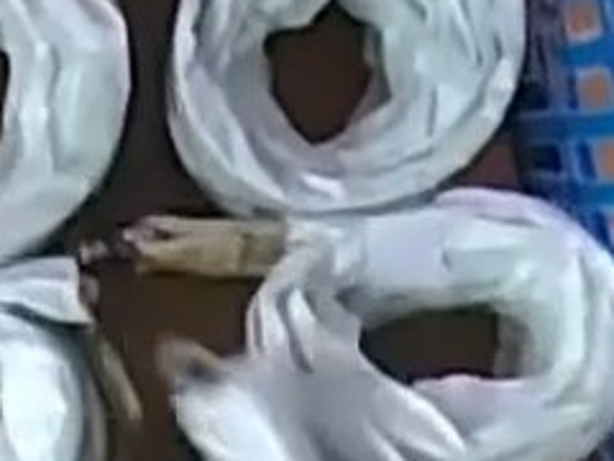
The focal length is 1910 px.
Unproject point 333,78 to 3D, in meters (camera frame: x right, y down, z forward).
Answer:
(0.008, -0.047, 0.591)

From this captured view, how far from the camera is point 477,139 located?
52.0 cm

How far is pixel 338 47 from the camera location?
590mm

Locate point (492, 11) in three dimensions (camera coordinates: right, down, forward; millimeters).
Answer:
(51, -60, 525)

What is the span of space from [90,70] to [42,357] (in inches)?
3.11

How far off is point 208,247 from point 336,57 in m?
0.08

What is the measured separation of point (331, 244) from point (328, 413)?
0.05 metres

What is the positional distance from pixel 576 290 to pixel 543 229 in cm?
2.1

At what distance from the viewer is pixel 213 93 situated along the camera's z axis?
0.52 meters

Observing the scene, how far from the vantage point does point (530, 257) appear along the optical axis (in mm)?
544

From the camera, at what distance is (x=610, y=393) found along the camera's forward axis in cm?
53.8

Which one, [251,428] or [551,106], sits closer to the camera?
[251,428]

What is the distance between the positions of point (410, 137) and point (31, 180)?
104mm

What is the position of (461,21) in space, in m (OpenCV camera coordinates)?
(0.042, -0.057, 0.525)

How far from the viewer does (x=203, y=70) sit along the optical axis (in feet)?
1.70

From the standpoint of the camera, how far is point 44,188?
50.5 cm

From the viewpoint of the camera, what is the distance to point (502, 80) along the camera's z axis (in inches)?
20.46

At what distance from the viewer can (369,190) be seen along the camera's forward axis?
51.5cm

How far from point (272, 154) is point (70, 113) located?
0.183 feet
